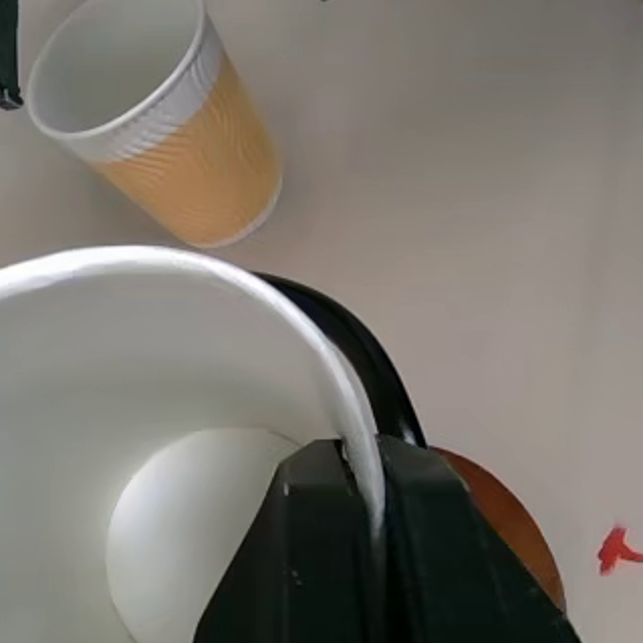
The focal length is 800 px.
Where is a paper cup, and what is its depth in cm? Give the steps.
Location: (115, 61)
Opposite edges: (89, 0), (208, 247)
Apparent size = sqrt((208 - 89)^2 + (247 - 0)^2) = 274 px
Actual size ≈ 10.0 cm
Depth = focal length * actual size / apparent size = 800 * 10.0 / 274 = 29.2 cm
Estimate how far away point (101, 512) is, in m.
0.15
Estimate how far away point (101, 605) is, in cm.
14.7
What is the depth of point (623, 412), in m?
0.23
